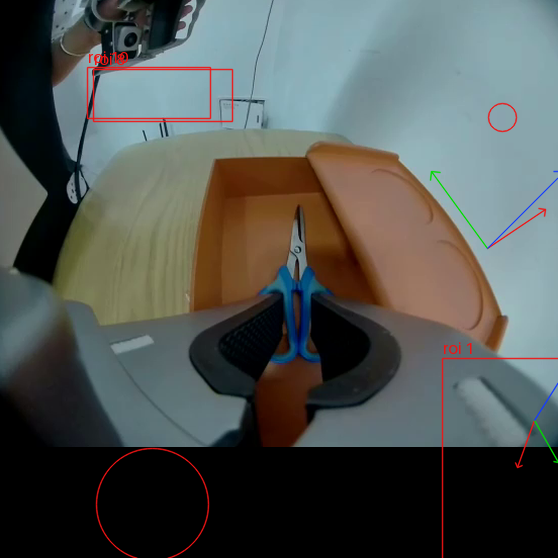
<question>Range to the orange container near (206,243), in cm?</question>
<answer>10.9 centimetres.</answer>
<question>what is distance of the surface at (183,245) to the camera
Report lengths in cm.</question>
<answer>14.9 centimetres.</answer>
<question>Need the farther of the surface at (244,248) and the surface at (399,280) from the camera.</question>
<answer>The surface at (244,248).</answer>
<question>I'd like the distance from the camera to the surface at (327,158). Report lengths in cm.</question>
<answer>15.8 centimetres.</answer>
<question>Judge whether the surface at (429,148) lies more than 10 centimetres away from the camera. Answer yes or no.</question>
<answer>Yes.</answer>
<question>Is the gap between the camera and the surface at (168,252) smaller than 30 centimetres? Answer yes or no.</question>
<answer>Yes.</answer>
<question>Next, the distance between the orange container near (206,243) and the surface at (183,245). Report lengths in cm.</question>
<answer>6.2 centimetres.</answer>
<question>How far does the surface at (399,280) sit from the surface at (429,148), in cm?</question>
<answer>26.1 centimetres.</answer>
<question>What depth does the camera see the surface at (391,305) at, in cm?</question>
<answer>7.7 centimetres.</answer>
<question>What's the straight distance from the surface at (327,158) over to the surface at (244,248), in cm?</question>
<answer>13.3 centimetres.</answer>
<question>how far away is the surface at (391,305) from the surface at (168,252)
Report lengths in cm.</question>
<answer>20.0 centimetres.</answer>
